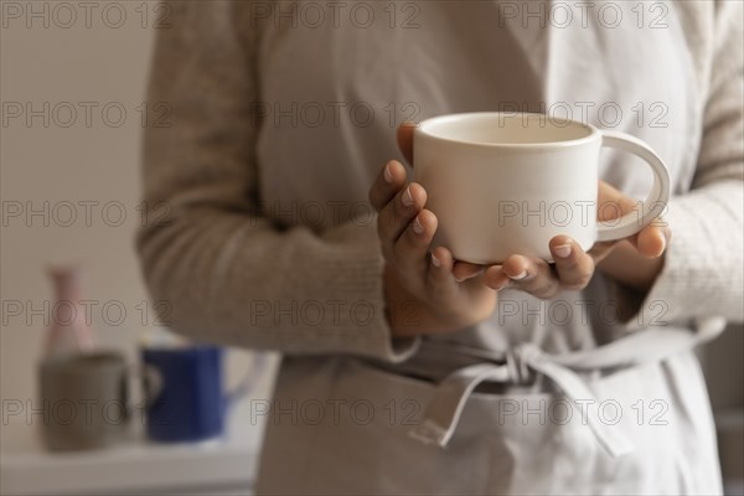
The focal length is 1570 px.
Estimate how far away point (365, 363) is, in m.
0.958
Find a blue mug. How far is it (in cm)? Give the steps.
Position in the image: (187, 392)
Endpoints: (158, 440), (216, 346)
Span in the image = √((216 − 158)² + (440 − 346)²) = 110 px
Real span ≈ 10.3 cm
Distance = focal length × real span / span in the image = 1570 × 10.3 / 110 = 147.0 cm
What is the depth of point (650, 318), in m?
0.921
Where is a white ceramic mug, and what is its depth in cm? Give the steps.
Position in the image: (522, 182)
Endpoints: (413, 177), (668, 192)
Span in the image = √((668 − 413)² + (192 − 177)²) = 255 px
Real span ≈ 13.0 cm
Distance = focal length × real span / span in the image = 1570 × 13.0 / 255 = 80.0 cm
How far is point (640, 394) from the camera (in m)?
0.944
